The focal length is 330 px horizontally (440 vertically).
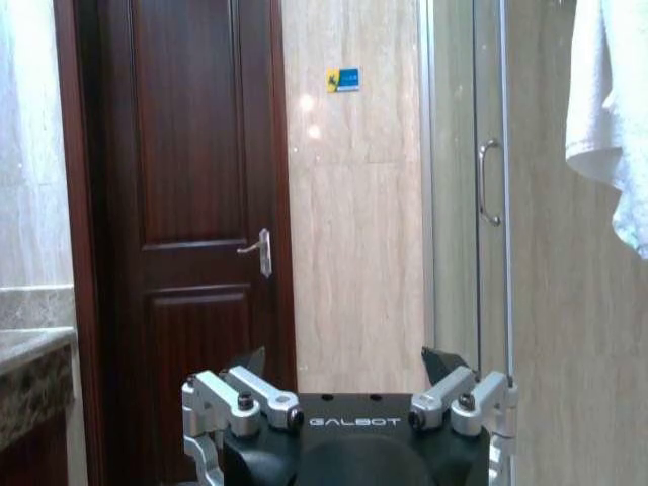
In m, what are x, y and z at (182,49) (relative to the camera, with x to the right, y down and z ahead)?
(-0.587, -0.604, 1.341)

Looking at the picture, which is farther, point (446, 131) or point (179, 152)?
point (179, 152)

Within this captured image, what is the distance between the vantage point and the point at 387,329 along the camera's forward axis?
1.298 m

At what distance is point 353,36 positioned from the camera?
1.263 meters

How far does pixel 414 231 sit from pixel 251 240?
2.178 feet

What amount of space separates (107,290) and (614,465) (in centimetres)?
215.4

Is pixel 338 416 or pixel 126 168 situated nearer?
pixel 338 416

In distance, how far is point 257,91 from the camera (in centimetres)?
134.6

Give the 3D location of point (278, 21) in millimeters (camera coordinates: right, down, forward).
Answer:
(-178, -632, 1232)

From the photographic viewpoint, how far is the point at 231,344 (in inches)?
54.68

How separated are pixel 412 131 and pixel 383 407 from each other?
1250mm

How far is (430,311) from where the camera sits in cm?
126.2

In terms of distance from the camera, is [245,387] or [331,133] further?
[331,133]

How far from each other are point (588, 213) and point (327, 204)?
1057 millimetres

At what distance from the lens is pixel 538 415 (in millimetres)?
1349

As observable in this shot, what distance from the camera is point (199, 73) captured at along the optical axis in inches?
52.92

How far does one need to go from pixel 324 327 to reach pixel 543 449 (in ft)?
3.266

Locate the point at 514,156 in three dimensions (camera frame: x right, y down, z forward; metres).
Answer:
(0.757, -0.270, 1.312)

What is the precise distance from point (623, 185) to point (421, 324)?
78.6 cm

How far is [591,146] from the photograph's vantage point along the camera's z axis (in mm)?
585

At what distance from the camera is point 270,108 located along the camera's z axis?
1.249m
